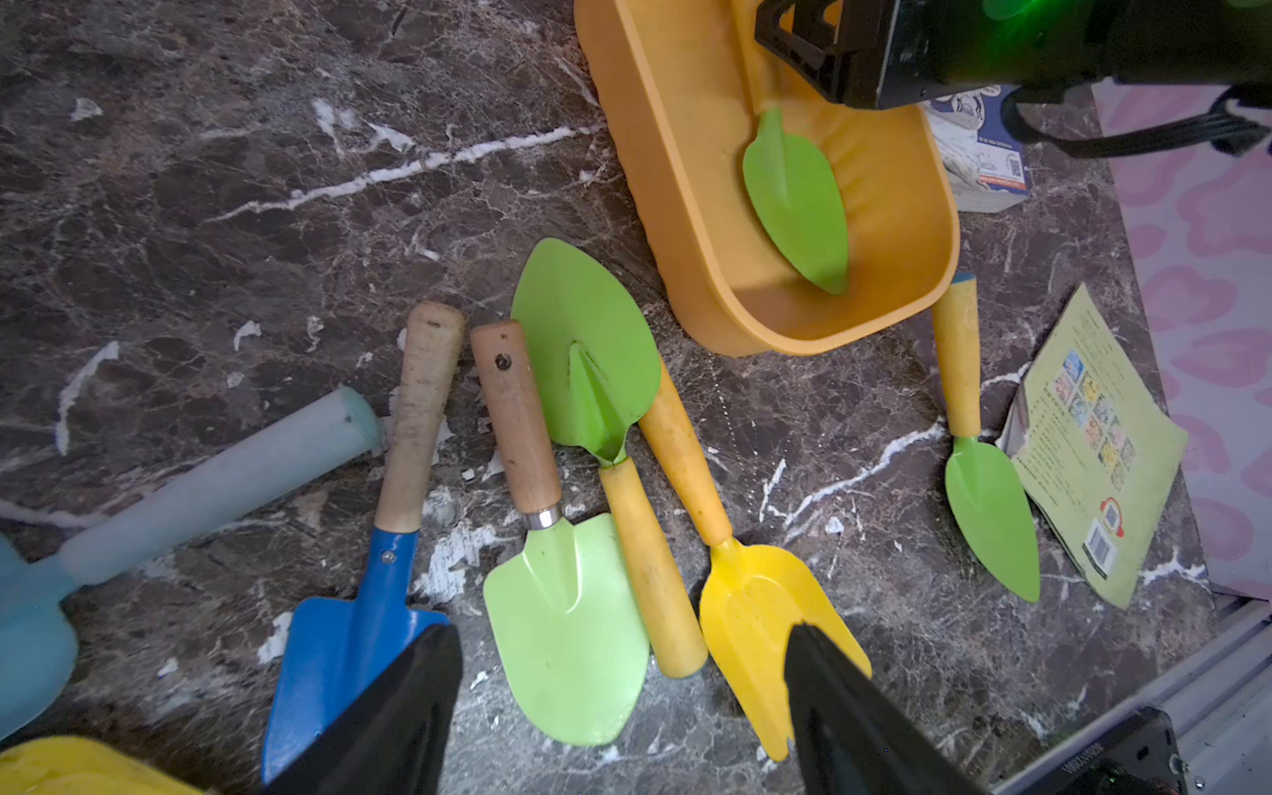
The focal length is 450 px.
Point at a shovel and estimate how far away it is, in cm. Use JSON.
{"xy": [572, 638], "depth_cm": 21.3}
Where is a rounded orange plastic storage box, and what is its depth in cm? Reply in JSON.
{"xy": [660, 48], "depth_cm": 26.6}
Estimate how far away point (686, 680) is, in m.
0.23
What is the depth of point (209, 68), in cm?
19.5
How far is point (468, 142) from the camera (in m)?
0.23
